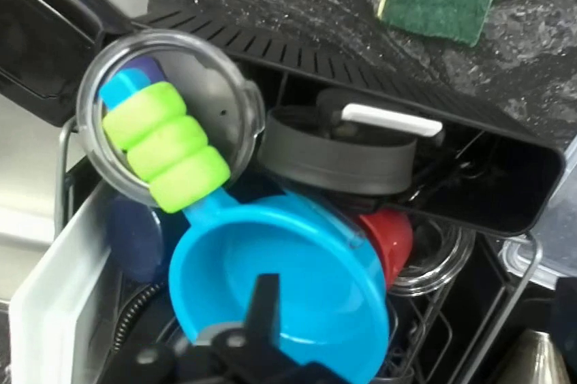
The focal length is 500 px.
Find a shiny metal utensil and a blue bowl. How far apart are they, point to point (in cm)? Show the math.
Shiny metal utensil: at (534, 376), depth ≈ 47.9 cm
Blue bowl: at (334, 291), depth ≈ 27.6 cm
Gap in the image plane ≈ 22.2 cm
Depth gap = 47.9 − 27.6 = 20.3 cm
Straight-line distance = √(gap in the image plane² + depth gap²) = √(22.2² + 20.3²) = 30.1 cm
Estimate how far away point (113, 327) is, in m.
0.322
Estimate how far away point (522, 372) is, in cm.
49.0
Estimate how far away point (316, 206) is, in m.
0.242
